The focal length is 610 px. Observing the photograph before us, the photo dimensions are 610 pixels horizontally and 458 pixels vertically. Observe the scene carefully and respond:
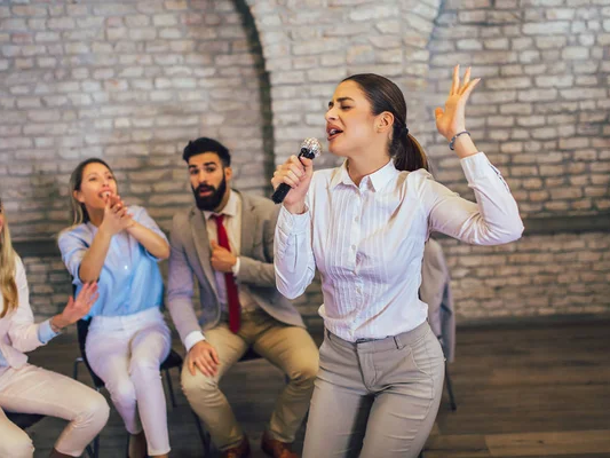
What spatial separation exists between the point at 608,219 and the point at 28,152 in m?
4.24

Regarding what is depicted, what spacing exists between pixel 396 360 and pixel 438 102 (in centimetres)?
285

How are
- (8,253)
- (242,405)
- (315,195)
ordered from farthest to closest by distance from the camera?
(242,405), (8,253), (315,195)

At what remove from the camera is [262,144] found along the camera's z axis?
4.40 metres

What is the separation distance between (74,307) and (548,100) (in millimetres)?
3419

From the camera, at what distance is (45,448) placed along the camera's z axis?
3131 millimetres

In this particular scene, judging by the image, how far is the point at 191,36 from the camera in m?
4.26

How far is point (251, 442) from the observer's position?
10.2 ft

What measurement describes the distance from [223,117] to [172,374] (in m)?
1.82

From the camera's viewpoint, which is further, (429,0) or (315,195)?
(429,0)

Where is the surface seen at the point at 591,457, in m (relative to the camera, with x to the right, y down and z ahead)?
(1.33, 1.06, 2.79)

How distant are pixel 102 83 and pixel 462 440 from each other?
3313mm

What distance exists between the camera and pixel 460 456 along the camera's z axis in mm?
2860

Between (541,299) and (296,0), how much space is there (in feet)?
9.16

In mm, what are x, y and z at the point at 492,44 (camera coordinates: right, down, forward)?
(1316, -1296, 4229)

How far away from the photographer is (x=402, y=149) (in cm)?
203

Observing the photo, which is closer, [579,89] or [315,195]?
[315,195]

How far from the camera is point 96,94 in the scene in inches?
170

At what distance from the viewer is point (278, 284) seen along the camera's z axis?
1955mm

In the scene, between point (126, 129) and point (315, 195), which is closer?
point (315, 195)

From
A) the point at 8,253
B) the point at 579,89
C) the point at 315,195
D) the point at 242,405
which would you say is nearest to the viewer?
the point at 315,195

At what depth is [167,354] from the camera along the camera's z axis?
301 centimetres

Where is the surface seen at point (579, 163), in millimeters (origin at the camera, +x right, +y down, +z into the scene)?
(1985, -475, 4348)
